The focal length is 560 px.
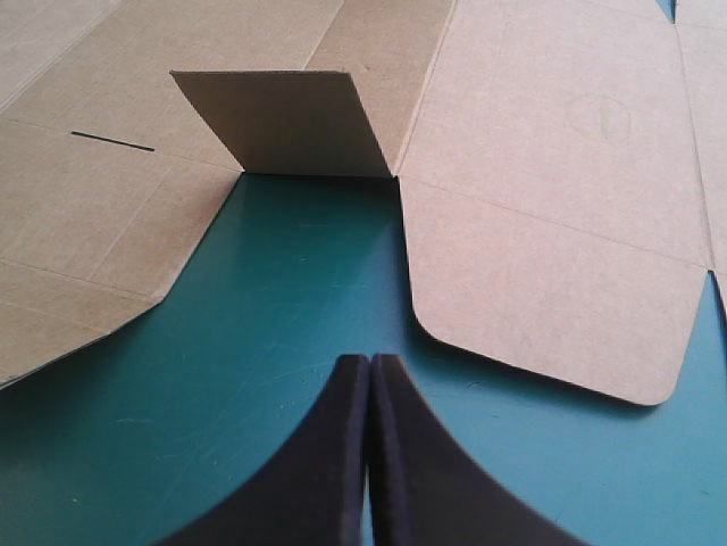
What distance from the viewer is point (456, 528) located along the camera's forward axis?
62 millimetres

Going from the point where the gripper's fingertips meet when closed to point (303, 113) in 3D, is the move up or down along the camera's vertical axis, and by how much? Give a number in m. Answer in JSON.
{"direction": "up", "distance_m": 0.099}

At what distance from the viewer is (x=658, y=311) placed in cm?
29.6

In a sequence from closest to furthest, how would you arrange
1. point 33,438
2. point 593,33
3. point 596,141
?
point 33,438 → point 596,141 → point 593,33

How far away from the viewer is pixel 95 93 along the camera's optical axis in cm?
39.9

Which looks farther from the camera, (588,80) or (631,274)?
(588,80)

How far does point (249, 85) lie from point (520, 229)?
17.0cm

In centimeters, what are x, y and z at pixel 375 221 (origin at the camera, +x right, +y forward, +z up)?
(0.8, 33.1, 1.5)

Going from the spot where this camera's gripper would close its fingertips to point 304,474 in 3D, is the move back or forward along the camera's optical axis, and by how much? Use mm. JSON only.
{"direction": "back", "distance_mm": 48}

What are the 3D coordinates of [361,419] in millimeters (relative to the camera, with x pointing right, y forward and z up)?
(0, 92, -28)

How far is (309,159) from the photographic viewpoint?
326 mm

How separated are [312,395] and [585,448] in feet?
0.407

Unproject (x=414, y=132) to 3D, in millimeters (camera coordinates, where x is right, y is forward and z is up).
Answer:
(35, 375, 76)

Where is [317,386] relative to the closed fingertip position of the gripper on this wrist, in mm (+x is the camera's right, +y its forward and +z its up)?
(-22, 142, -34)

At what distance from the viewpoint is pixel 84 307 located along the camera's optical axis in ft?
0.935

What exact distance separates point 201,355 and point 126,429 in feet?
0.147

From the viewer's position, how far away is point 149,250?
1.021 ft

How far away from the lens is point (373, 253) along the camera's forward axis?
0.316 metres

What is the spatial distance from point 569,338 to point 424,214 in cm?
10.4

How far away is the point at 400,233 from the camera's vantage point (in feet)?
1.069

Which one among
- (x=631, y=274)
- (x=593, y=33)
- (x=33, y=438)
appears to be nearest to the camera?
(x=33, y=438)

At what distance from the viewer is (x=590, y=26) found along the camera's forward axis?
1.576 feet

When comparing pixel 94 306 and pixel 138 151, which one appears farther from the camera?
pixel 138 151

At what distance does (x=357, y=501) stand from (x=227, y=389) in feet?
0.672

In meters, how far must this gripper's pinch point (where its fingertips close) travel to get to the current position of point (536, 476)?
0.155

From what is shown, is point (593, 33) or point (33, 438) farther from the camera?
point (593, 33)

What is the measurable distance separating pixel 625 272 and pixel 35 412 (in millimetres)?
302
